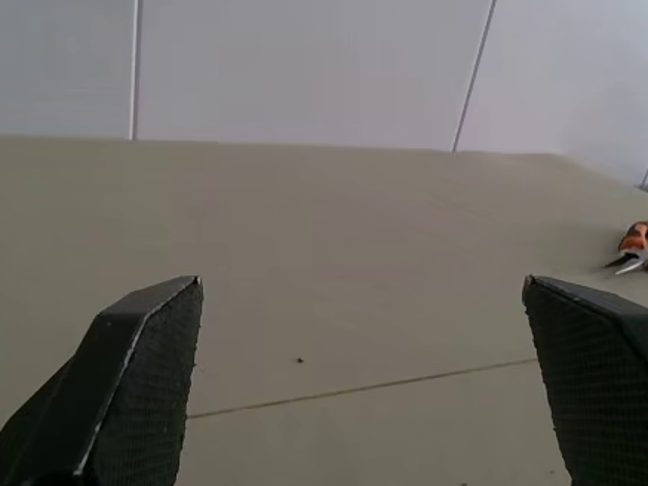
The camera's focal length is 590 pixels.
Which is the closer of the two, the point at column 543, row 341 or the point at column 509, row 71?
the point at column 543, row 341

From the camera, how far is the point at column 481, row 137?
roughly 72.7 cm

I need the actual distance from the point at column 178, row 354 to the point at column 580, row 374, not the on-screen one.
roughly 6.0 cm

I want to know how far the point at column 580, row 374 is from the camera.
roughly 8.5 cm

How far back from the point at column 178, row 354 is the point at column 367, row 375 along the optical axis?
roughly 19.0 cm

does the camera sit more than 60 cm from the point at column 378, row 449
Return a boolean.
false

So how far is the point at column 378, row 449 from the point at column 481, row 137?
roughly 56.2 cm

